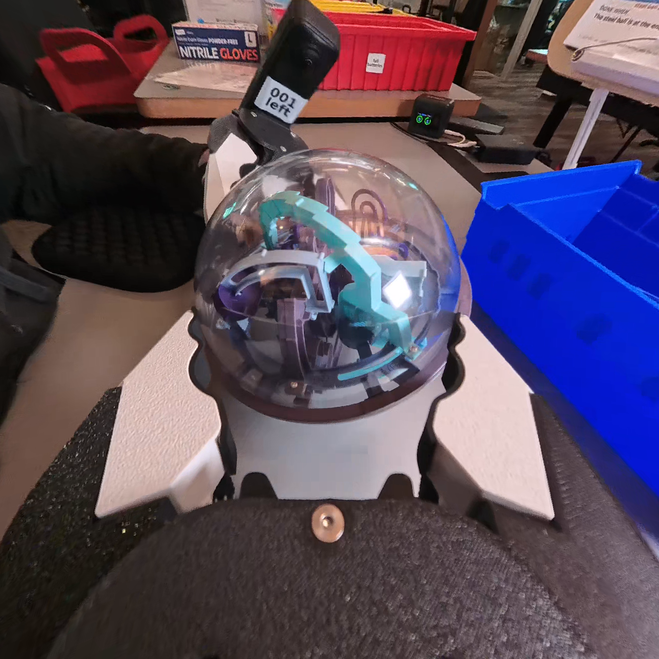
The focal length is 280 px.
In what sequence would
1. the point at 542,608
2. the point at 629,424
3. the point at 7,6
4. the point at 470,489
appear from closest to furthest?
the point at 542,608
the point at 470,489
the point at 629,424
the point at 7,6

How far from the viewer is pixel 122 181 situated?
31.9cm

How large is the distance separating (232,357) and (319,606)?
10.4 centimetres

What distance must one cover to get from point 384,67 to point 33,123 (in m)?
0.658

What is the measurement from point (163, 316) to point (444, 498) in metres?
0.273

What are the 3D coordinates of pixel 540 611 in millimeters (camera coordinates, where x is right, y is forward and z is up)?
(31, 40, -41)

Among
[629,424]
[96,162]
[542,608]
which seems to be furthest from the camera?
[96,162]

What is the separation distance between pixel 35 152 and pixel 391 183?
397 millimetres

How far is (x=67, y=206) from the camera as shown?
0.328 m

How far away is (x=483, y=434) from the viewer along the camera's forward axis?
70 millimetres

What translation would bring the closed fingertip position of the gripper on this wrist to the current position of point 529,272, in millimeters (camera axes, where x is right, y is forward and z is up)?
(163, 72, 32)

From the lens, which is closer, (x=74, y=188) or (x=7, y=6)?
(x=74, y=188)

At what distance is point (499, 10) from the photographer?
4174 millimetres

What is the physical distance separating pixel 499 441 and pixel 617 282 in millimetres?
178

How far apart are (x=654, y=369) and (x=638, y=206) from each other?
0.798 ft

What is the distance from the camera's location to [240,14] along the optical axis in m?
0.818

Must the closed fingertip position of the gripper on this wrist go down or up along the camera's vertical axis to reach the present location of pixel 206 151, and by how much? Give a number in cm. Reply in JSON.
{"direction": "up", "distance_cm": 18.5}

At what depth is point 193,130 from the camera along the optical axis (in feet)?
1.808

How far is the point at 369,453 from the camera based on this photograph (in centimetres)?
19.6

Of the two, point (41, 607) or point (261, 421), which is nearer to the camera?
point (41, 607)

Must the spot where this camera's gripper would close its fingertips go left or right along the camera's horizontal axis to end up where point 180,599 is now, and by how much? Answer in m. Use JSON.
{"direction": "left", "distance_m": 0.022}

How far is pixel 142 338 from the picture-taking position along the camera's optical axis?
0.803 feet

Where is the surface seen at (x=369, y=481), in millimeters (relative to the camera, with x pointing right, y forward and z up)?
(27, 185, -102)

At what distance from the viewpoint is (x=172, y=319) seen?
260 millimetres

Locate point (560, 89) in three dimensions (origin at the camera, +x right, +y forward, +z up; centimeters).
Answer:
(128.0, 153.1, 133.0)

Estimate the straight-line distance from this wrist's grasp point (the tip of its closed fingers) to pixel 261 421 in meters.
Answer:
0.111

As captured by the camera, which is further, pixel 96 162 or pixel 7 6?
pixel 7 6
